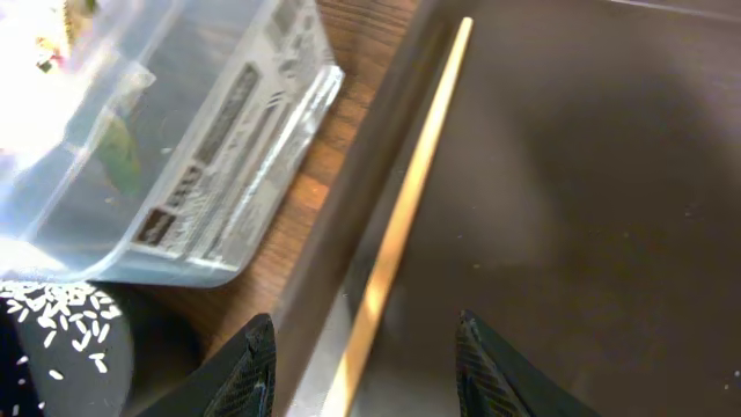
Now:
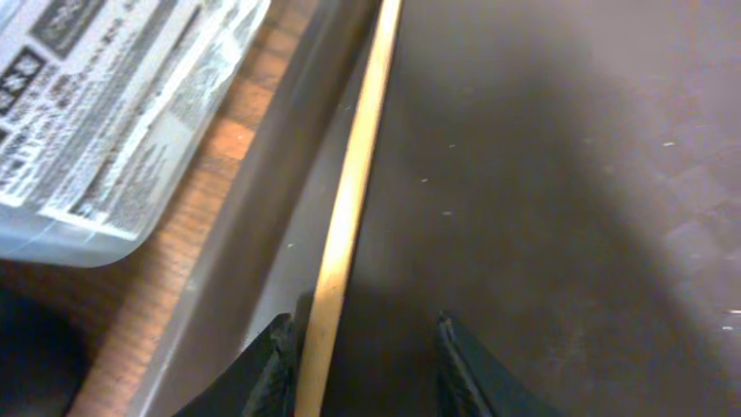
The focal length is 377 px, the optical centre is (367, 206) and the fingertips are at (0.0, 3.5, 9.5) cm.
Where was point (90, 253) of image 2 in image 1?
[209, 280]
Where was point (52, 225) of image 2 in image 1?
[192, 266]
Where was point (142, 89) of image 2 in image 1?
[249, 170]
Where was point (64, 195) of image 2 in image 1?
[199, 247]
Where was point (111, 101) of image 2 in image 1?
[230, 183]
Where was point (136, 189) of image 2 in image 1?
[240, 237]
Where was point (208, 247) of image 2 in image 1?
[292, 278]
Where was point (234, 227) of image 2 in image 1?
[311, 266]
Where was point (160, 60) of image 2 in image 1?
[261, 147]
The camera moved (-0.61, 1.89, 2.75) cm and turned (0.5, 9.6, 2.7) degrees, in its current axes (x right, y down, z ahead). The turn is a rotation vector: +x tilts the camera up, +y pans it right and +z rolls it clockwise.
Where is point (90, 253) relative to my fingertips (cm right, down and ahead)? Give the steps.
Same point in image 1: (209, 280)
Lens distortion: small
Without the rotation = (209, 280) rotated by (-0.5, -9.6, -2.7) degrees = (132, 300)
Parallax in y = 300 − 253 = 47 px
Pixels from centre = 300 − 206 = 94 px
Depth = (focal length × move down − pixels from centre × move ahead) ÷ parallax = (377 × 1.89 − 94 × 2.75) ÷ 47 = (712.53 − 258.5) ÷ 47 = 454.03 ÷ 47 = 9.7 cm
Right of the camera = (x − centre x) × depth ÷ focal length = (90 − 367) × 9.7 ÷ 377 = -7.1 cm
Down from the camera = (y − centre y) × depth ÷ focal length = (253 − 206) × 9.7 ÷ 377 = 1.2 cm
From the fingertips = (right, down, depth) − fingertips = (-7.1, 1.2, 9.7) − (0.0, 3.5, 9.5) = (-7.1, -2.3, 0.2) cm
Between the fingers? no
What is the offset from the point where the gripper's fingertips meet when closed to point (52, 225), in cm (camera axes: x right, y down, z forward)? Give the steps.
Same point in image 1: (192, 266)
Lens distortion: small
Without the rotation = (192, 266) rotated by (-0.5, -9.6, -2.7) degrees = (111, 286)
Parallax in y = 286 − 225 = 61 px
Pixels from centre = 286 − 206 = 80 px
Depth = (focal length × move down − pixels from centre × move ahead) ÷ parallax = (377 × 1.89 − 80 × 2.75) ÷ 61 = (712.53 − 220) ÷ 61 = 492.53 ÷ 61 = 8.1 cm
Right of the camera = (x − centre x) × depth ÷ focal length = (52 − 367) × 8.1 ÷ 377 = -6.8 cm
Down from the camera = (y − centre y) × depth ÷ focal length = (225 − 206) × 8.1 ÷ 377 = 0.4 cm
From the fingertips = (right, down, depth) − fingertips = (-6.8, 0.4, 8.1) − (0.0, 3.5, 9.5) = (-6.8, -3.1, -1.4) cm
Between the fingers? no
